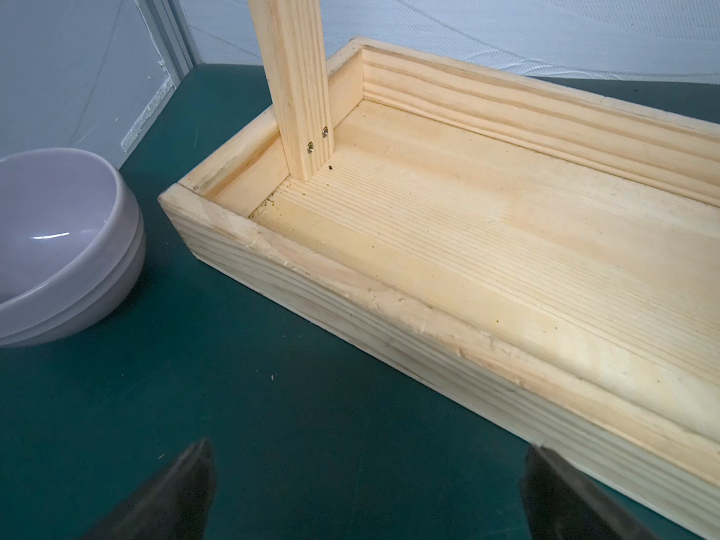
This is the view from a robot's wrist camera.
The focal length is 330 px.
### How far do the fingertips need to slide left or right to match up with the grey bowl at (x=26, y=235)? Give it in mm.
225 millimetres left

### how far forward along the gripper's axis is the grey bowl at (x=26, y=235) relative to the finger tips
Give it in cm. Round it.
Around 14 centimetres

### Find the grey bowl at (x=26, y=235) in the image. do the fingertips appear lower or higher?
Lower

